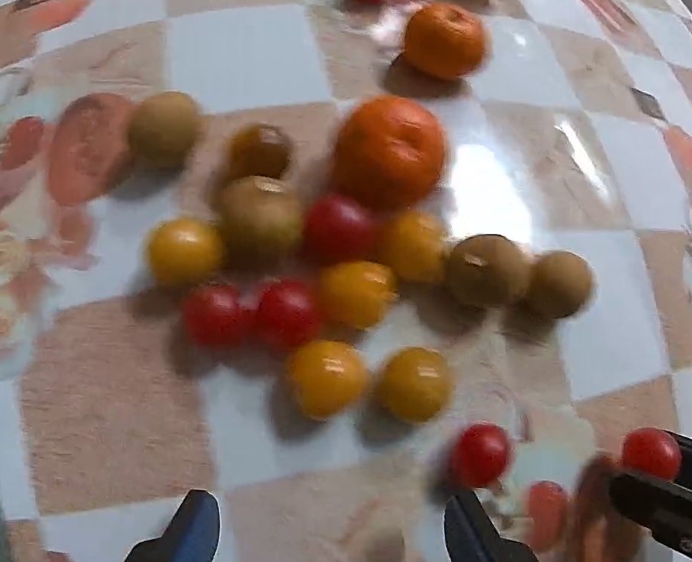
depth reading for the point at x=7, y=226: 13.1 cm
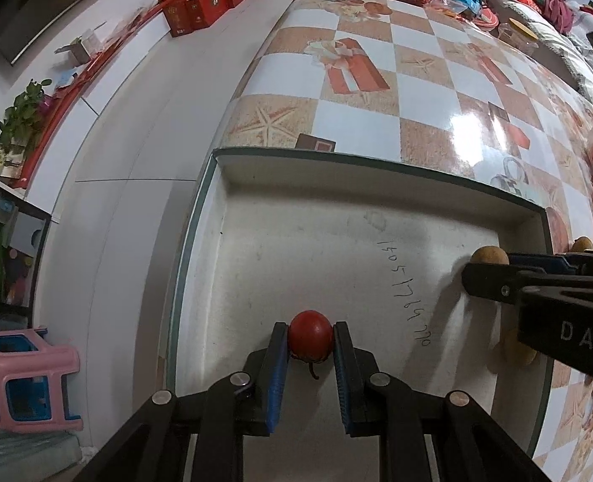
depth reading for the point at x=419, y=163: 16.1 cm
